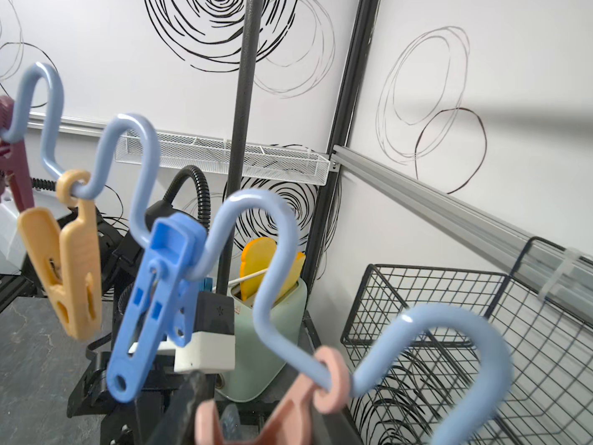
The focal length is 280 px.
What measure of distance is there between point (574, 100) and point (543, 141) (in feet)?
0.121

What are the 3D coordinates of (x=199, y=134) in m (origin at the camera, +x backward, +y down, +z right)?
(-0.624, -0.192, -0.229)

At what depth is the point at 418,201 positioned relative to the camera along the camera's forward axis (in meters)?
0.423

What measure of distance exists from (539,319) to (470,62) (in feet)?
0.968

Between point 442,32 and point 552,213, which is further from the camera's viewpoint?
point 442,32

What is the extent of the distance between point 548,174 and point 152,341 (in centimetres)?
37.8

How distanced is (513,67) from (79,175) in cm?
43.2

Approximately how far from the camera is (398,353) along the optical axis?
0.074 metres

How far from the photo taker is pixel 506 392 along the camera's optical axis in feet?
0.243

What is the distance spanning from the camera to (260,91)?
0.628m

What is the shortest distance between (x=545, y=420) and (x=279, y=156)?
1.774 feet

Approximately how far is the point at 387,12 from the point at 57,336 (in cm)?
90.5

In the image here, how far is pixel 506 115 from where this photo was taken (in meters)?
0.354

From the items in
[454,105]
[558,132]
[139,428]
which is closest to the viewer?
[139,428]

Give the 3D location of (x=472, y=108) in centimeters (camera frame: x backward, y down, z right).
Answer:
(-39.7, -13.7, 21.9)

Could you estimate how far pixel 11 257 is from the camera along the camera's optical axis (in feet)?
0.731

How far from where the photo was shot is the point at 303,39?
61.5 centimetres

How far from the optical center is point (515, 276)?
0.300 metres

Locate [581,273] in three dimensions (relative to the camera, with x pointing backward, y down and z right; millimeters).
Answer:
(-256, 36, 217)

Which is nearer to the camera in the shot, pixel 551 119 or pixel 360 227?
pixel 551 119

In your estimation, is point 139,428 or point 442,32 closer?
point 139,428

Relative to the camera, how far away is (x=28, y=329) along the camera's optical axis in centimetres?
50.8

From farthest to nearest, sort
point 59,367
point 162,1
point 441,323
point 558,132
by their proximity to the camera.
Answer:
1. point 162,1
2. point 59,367
3. point 558,132
4. point 441,323
